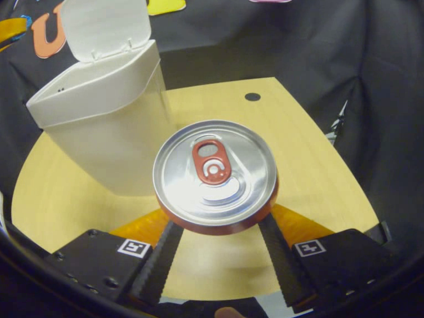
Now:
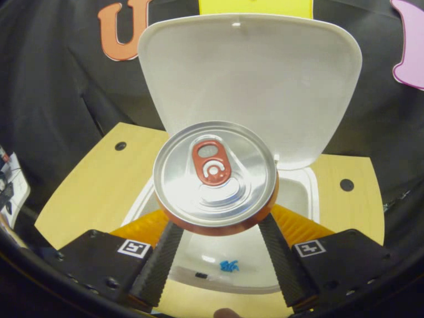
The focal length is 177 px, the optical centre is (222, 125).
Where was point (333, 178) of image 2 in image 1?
[237, 95]
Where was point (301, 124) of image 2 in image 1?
[124, 13]
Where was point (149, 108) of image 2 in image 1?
hidden
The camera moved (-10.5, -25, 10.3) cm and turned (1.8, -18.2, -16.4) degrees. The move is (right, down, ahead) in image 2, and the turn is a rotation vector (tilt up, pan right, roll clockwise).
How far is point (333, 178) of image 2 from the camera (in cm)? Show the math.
Same point in image 1: (237, 95)
Lens distortion: too large to triangulate
Estimated depth ≈ 46.1 cm
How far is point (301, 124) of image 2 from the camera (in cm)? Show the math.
Same point in image 1: (124, 13)
Lens distortion: too large to triangulate
Estimated depth ≈ 15.6 cm
